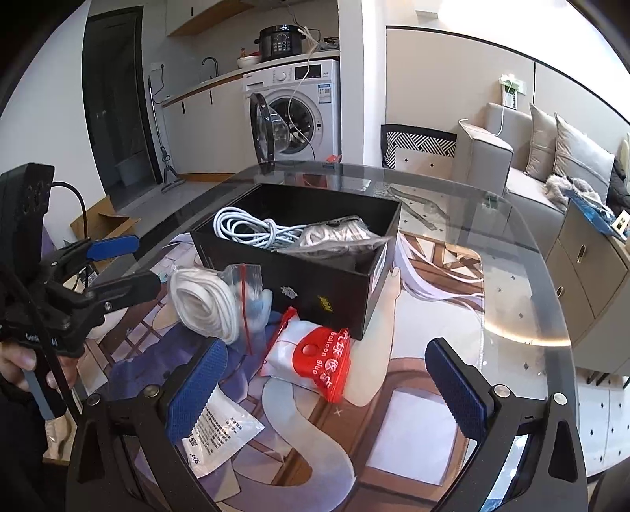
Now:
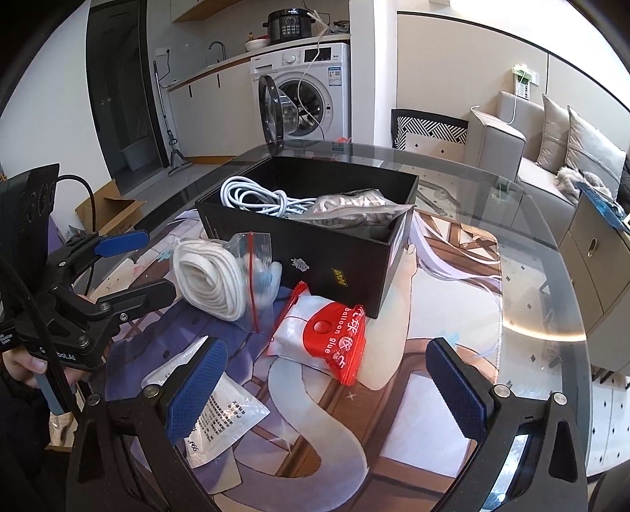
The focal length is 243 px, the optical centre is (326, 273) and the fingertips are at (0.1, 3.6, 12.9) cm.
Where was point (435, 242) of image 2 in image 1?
[419, 263]
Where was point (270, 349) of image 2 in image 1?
[263, 370]
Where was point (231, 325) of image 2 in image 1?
[227, 347]
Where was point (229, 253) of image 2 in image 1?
[223, 282]
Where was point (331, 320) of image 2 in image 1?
[318, 343]
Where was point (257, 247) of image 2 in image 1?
[248, 276]
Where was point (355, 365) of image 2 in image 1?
[341, 385]
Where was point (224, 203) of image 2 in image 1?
[217, 234]
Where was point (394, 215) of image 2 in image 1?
[375, 245]
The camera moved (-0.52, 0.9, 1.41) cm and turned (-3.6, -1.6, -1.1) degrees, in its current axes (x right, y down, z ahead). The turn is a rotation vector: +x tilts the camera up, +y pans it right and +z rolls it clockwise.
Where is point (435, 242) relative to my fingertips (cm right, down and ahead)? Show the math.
Same point in image 1: (419, 263)
Lens distortion: small
Corrected for the turn = (419, 263) rotated by (3.6, 1.6, 1.1) degrees = (428, 249)
Parallax in x = 428 - 435 = -7 px, too small to triangulate
Estimated depth ~ 24.7 cm
Right of the camera ~ 12.0 cm
Down from the camera ~ -3.4 cm
Offset = (right, down, depth) - fingertips = (12.0, -3.4, 24.7) - (0.1, 3.6, 12.9) = (11.9, -7.0, 11.8) cm
Between the fingers? no
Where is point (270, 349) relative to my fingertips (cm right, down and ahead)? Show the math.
Same point in image 1: (263, 370)
Lens distortion: small
Corrected for the turn = (263, 370) rotated by (3.6, 1.6, 1.1) degrees = (270, 351)
Parallax in y = 351 - 349 = 2 px, too small to triangulate
Estimated depth ~ 15.7 cm
Right of the camera ~ -3.8 cm
Down from the camera ~ 5.2 cm
Offset = (right, down, depth) - fingertips = (-3.8, 5.2, 15.7) - (0.1, 3.6, 12.9) = (-3.9, 1.6, 2.8) cm
Between the fingers? no
